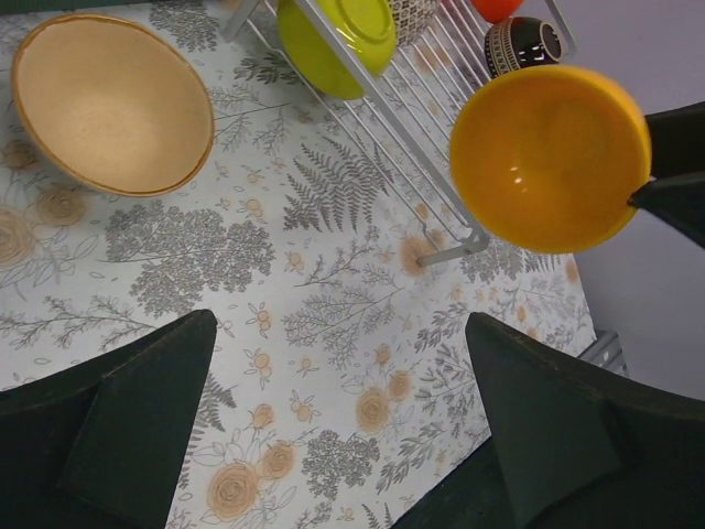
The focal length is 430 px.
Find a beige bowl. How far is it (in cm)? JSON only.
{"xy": [110, 105], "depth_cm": 30.2}
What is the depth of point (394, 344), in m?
0.445
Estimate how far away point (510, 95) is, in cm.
24.3
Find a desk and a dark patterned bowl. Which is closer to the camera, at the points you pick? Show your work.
Desk: pixel (187, 244), depth: about 33.3 cm
Dark patterned bowl: pixel (528, 42), depth: about 52.1 cm
Comparison: 33.3 < 52.1
Closer: desk
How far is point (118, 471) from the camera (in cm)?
8.7
